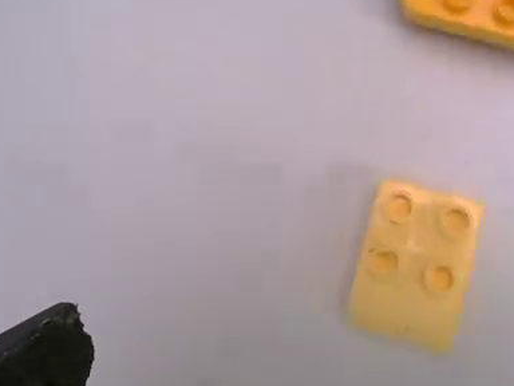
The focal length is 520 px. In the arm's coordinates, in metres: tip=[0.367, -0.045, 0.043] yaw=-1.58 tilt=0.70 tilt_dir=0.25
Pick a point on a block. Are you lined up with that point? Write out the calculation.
Block: at (415, 264)
Spot straight below the gripper: (382, 308)
Gap right in the image ≈ 0.010 m
Gap up in the image ≈ 0.013 m
Image right, in the arm's axes = (cos(yaw), sin(yaw)) = (cos(-1.58), sin(-1.58)) = (-0.009, -1.000)
Image up, in the arm's axes = (-sin(yaw), cos(yaw)) = (1.000, -0.009)
Move = gap right * image right + gap up * image up = 0.010 * (-0.009, -1.000) + 0.013 * (1.000, -0.009) = (0.013, -0.010) m
Goal = tip + move = (0.367, -0.045) + (0.013, -0.010) = (0.380, -0.055) m
Distance to move = sqrt(0.013^2 + (-0.010)^2) = 0.016 m
Lined up (within 0.02 m)? 0.016 < 0.02, so yes
